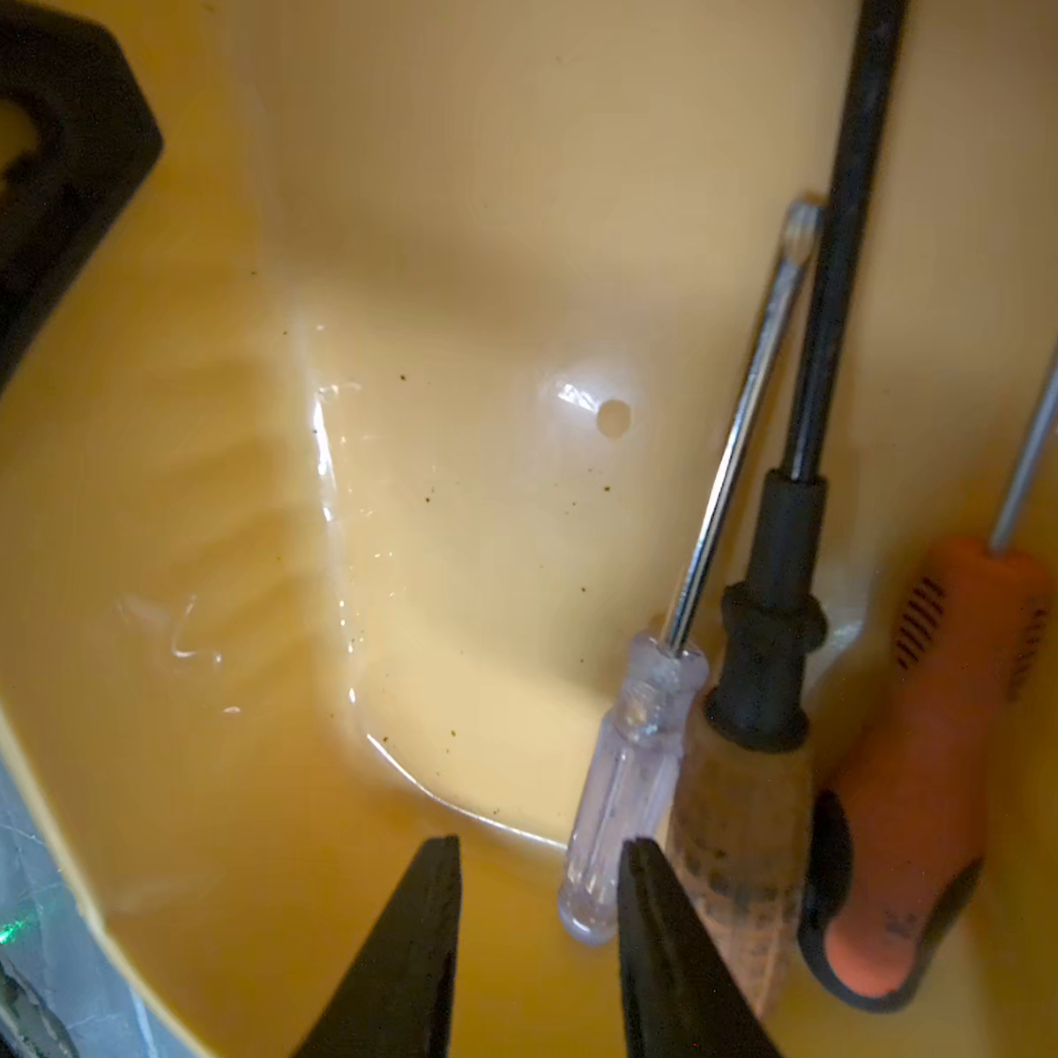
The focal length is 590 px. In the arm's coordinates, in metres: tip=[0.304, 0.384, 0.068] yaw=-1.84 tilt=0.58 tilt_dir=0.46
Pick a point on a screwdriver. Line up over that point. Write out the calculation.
Screwdriver: pixel (641, 740)
Spot straight below the gripper: (584, 782)
Error right in the picture ~ 0.013 m
Error up in the picture ~ 0.011 m
Picture right, in the arm's axes = (cos(yaw), sin(yaw)) = (cos(-1.84), sin(-1.84)) = (-0.266, -0.964)
Picture up, in the arm's axes = (-sin(yaw), cos(yaw)) = (0.964, -0.266)
Move = error right * picture right + error up * picture up = 0.013 * (-0.266, -0.964) + 0.011 * (0.964, -0.266) = (0.007, -0.015) m
Target = tip + move = (0.304, 0.384) + (0.007, -0.015) = (0.311, 0.369) m
Length of the move = sqrt(0.007**2 + (-0.015)**2) = 0.017 m
Lined up to begin with (within 0.02 m)? 0.017 < 0.02, so yes
